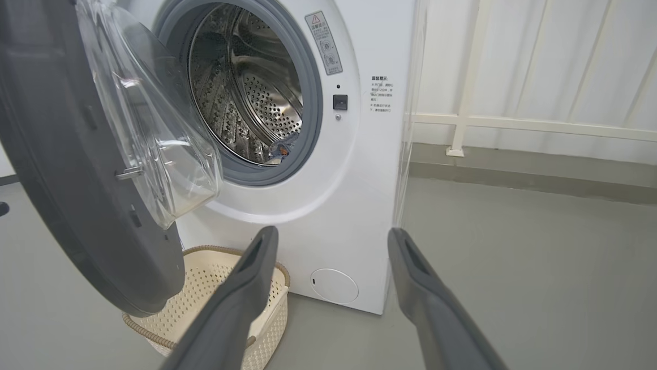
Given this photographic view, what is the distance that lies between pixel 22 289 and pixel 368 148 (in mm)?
1004

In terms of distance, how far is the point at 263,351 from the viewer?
0.46 m

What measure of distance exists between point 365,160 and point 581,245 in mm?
786

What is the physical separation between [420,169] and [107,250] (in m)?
1.10

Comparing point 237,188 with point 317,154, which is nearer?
point 317,154

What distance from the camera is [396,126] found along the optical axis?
0.39m

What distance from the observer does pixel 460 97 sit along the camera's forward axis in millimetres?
1084

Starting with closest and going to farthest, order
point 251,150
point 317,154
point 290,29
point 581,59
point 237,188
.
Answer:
1. point 290,29
2. point 317,154
3. point 237,188
4. point 251,150
5. point 581,59

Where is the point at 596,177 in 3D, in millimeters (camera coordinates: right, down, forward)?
(985, -27, 999)

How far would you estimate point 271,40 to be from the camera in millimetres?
702

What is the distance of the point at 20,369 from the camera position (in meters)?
0.51

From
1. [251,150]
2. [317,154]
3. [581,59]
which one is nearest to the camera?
[317,154]

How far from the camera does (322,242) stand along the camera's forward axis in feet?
1.73

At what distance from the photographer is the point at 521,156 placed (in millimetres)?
1163

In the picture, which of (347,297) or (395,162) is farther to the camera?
(347,297)

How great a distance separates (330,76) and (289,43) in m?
0.07

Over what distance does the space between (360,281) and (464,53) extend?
3.085ft

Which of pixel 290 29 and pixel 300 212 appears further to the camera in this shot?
pixel 300 212

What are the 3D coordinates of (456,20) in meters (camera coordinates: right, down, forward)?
(0.460, -0.590, 0.995)

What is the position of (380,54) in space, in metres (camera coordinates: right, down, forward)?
(0.067, -0.166, 0.355)

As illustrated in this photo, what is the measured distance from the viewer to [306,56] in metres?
0.40

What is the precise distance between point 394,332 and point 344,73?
50.5cm

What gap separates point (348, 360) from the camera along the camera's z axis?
0.52m
